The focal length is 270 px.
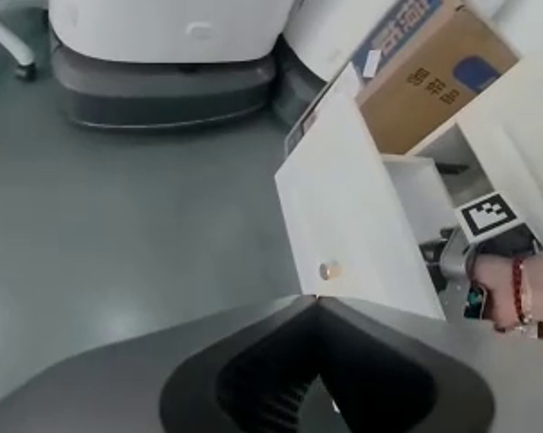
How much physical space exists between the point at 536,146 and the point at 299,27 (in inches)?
28.66

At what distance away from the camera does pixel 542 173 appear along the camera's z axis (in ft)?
0.903

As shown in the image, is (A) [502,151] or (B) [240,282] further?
(B) [240,282]

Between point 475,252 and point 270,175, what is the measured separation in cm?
65.7

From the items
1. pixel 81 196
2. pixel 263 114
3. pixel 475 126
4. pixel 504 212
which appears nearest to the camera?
pixel 504 212

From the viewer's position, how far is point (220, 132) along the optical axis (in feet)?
2.683

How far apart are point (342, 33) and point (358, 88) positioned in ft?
0.799

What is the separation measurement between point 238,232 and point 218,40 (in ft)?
1.605

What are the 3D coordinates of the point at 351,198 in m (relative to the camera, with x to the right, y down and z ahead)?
(0.092, -0.019, 0.306)

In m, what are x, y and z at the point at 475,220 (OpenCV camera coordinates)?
(0.228, 0.012, 0.258)

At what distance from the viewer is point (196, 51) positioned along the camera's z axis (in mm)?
559

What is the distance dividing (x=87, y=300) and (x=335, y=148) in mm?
608

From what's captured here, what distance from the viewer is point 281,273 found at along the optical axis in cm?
74.9

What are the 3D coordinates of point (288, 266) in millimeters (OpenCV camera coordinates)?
(46, 141, 764)

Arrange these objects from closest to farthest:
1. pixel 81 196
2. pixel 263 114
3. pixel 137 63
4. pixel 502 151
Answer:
1. pixel 502 151
2. pixel 137 63
3. pixel 81 196
4. pixel 263 114

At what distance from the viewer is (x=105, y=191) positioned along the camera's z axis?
2.110ft

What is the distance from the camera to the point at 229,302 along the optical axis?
26.61 inches

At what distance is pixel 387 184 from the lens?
260 millimetres

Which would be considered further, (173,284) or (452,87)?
(173,284)

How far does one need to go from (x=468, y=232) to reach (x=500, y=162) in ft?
0.629

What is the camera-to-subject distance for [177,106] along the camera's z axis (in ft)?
2.156

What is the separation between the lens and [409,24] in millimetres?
389

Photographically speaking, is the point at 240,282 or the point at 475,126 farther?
the point at 240,282
